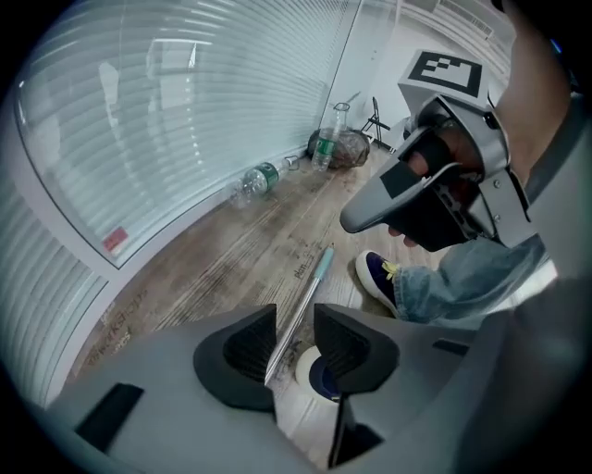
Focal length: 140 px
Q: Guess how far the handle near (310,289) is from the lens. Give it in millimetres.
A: 271 millimeters.
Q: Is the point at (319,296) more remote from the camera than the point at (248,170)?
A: No.
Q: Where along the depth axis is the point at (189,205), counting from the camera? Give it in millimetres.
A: 288 millimeters.
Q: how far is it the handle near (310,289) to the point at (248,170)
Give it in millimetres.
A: 352 millimeters.
